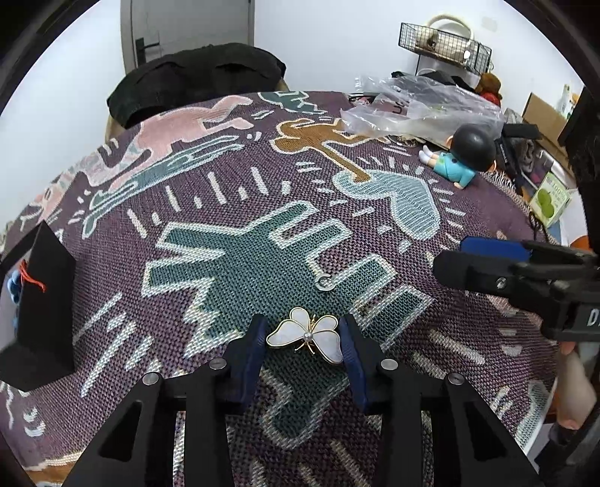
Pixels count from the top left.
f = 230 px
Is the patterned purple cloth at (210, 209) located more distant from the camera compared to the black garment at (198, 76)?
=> Nope.
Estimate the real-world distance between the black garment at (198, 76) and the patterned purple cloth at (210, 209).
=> ~19.7in.
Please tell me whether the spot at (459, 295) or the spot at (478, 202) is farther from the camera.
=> The spot at (478, 202).
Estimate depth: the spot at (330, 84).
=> ~34.4in.
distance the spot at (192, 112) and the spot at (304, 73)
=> ~40.1in.
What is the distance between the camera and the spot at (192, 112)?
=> ~11.6in.
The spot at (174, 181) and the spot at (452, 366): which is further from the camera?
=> The spot at (174, 181).
